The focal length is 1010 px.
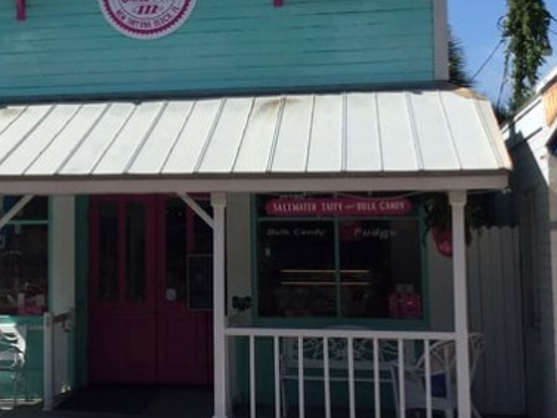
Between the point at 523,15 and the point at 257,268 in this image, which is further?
the point at 523,15

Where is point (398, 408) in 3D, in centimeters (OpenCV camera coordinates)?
(107, 179, 943)

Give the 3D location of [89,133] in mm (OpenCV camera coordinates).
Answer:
(-1904, -756, 10045)

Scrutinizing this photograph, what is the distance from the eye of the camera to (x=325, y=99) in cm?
1076

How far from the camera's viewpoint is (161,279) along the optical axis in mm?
11743

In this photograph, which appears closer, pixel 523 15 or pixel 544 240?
pixel 544 240

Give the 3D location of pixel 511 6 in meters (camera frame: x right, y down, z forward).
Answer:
(6.06, -5.29, 26.74)

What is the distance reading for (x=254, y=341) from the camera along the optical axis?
1022cm

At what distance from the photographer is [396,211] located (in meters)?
9.41

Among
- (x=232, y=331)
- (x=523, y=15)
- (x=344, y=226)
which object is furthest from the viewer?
(x=523, y=15)

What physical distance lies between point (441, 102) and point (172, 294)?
12.4 feet

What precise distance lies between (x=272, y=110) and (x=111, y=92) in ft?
6.72

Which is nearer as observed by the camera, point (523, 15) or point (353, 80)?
point (353, 80)

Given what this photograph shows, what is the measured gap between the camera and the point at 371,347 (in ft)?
35.3

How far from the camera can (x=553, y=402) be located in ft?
31.0

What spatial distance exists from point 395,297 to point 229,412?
2275 mm

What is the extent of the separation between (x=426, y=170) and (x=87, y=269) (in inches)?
191

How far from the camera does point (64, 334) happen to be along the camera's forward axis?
11.2 meters

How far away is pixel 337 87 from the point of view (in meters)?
11.0

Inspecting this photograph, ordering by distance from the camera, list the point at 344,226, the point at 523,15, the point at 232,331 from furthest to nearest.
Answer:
the point at 523,15, the point at 344,226, the point at 232,331

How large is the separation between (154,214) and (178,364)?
68.6 inches

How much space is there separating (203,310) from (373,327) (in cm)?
207

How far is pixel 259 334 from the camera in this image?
9.14 meters
